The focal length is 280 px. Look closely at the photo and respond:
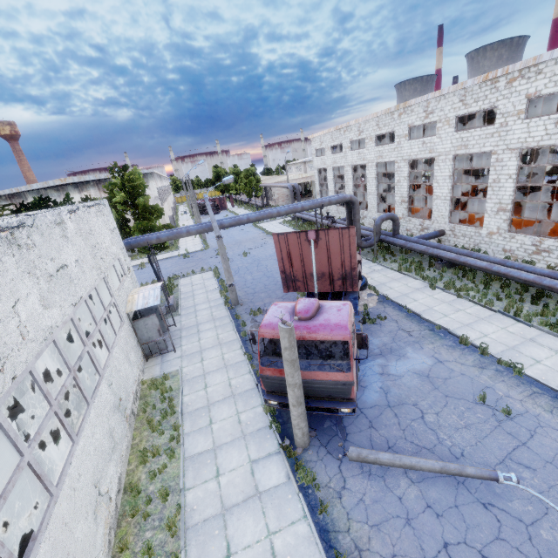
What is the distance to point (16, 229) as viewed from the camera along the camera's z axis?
22.2 feet

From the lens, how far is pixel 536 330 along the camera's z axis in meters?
12.0

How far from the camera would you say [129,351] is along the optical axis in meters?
12.4

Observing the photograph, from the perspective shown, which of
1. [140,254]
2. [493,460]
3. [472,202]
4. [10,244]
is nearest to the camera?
[10,244]

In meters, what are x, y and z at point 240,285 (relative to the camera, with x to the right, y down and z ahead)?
(-3.07, 0.52, 22.05)

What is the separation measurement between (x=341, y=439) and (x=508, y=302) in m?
11.2

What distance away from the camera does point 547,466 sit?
723 centimetres

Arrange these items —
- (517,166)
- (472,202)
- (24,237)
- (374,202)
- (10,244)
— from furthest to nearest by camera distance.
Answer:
(374,202) → (472,202) → (517,166) → (24,237) → (10,244)

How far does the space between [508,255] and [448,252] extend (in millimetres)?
3980

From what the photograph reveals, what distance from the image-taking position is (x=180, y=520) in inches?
292

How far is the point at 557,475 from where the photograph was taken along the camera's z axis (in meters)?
7.03

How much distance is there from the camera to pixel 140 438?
33.0ft

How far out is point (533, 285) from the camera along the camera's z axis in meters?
13.8

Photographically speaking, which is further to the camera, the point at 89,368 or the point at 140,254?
the point at 140,254

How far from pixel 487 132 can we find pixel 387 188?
29.5 meters

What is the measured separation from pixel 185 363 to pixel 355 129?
29262 millimetres

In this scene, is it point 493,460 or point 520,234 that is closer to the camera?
point 493,460

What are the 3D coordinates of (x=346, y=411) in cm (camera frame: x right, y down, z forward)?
(203, 400, 839)

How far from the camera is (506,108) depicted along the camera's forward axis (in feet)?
54.6

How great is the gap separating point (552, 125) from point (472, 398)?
51.3 ft

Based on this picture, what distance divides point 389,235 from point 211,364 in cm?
1872

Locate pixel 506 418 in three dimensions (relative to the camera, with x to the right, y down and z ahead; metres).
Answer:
(7.04, 4.30, 8.62)

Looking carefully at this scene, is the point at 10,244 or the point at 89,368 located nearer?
the point at 10,244
